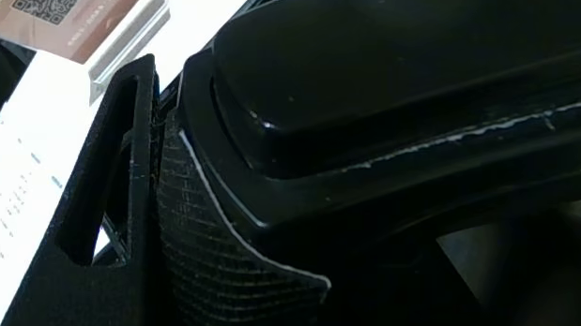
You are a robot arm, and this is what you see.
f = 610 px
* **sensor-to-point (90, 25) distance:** 45.8 centimetres.
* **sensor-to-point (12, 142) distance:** 55.0 centimetres.
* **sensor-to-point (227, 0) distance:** 42.8 centimetres.
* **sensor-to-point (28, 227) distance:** 51.1 centimetres.
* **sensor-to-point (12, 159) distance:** 54.6 centimetres.
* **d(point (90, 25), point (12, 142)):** 16.9 centimetres.
